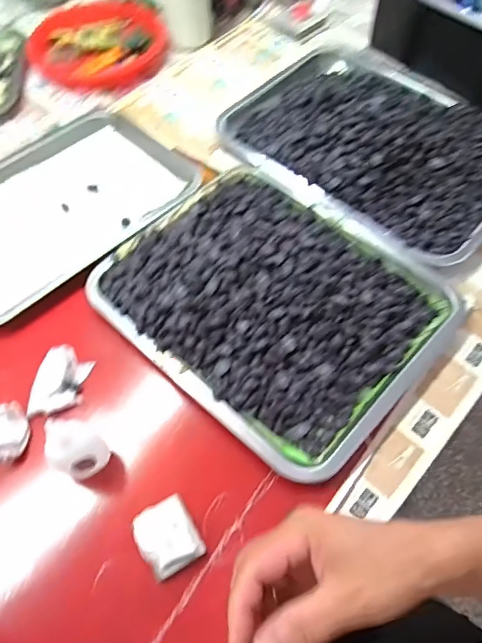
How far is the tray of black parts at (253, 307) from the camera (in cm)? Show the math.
Opposite edges: (160, 215), (389, 414)
Physical size ≈ 29.7 cm
Size in the image = sqrt((389 - 160)^2 + (414 - 215)^2) = 303 px
Focal length ≈ 450 px
Distance from the camera = focal length * physical size / size in the image = 450 * 29.7 / 303 = 44.1 cm
